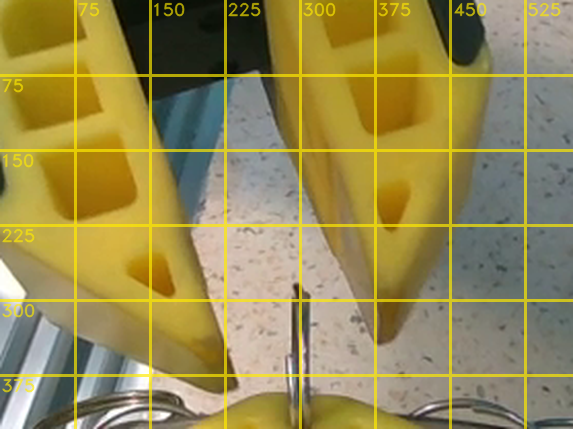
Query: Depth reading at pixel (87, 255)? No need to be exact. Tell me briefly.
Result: I'd say 0.10 m.
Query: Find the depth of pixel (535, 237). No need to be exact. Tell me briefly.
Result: Its depth is about 0.29 m.
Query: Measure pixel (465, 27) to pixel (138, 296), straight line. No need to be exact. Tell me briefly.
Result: About 0.06 m.
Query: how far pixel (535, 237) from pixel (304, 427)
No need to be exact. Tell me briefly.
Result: ~0.23 m
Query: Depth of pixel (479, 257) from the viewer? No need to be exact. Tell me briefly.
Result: The camera is 0.29 m from pixel (479, 257).
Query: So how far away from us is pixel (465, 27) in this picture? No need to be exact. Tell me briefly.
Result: Maybe 0.11 m.
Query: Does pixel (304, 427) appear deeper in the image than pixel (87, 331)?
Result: No.
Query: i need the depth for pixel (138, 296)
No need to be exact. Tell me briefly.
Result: That's 0.10 m.
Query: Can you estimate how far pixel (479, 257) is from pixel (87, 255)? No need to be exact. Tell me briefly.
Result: About 0.21 m.
